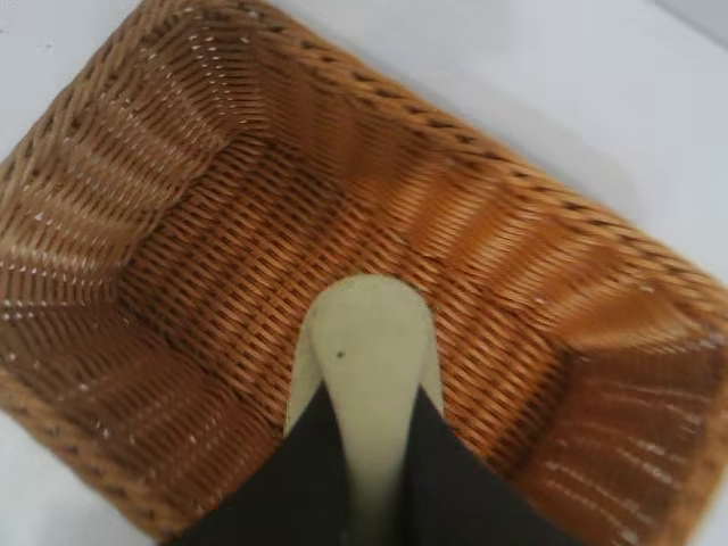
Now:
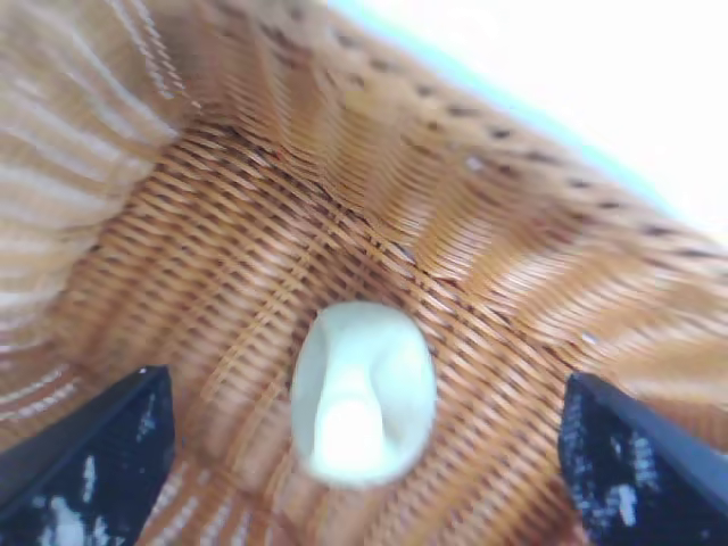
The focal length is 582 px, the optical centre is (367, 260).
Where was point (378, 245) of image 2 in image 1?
[379, 231]
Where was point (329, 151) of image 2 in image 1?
[345, 154]
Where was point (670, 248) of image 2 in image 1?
[588, 219]
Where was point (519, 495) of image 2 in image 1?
[488, 427]
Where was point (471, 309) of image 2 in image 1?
[453, 282]
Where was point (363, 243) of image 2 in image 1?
[368, 229]
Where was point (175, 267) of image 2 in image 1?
[221, 245]
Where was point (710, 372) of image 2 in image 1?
[627, 319]
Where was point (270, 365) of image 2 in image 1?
[294, 322]
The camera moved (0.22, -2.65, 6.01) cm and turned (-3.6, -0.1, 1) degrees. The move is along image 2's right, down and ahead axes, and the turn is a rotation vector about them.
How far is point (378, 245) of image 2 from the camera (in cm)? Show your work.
Match in image 1: (379, 231)
Lens distortion: small
Corrected for the turn = (379, 231) rotated by (3.6, 0.1, -1) degrees = (379, 194)
Disparity in y = 194 - 245 = -51 px
Pixels from centre = 194 - 260 = -66 px
Depth = (focal length · move down - pixels from centre · move ahead) / disparity = (582 · (-2.65) - (-66) · 6.01) / (-51) = (-1542.3 - (-396.66)) / (-51) = -1145.64 / (-51) = 22.5 cm
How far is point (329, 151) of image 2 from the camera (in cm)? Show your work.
Match in image 1: (345, 154)
Lens distortion: small
Corrected for the turn = (345, 154) rotated by (3.6, 0.1, -1) degrees = (344, 116)
Disparity in y = 116 - 151 = -35 px
Pixels from centre = 116 - 260 = -144 px
Depth = (focal length · move down - pixels from centre · move ahead) / disparity = (582 · (-2.65) - (-144) · 6.01) / (-35) = (-1542.3 - (-865.44)) / (-35) = -676.86 / (-35) = 19.3 cm
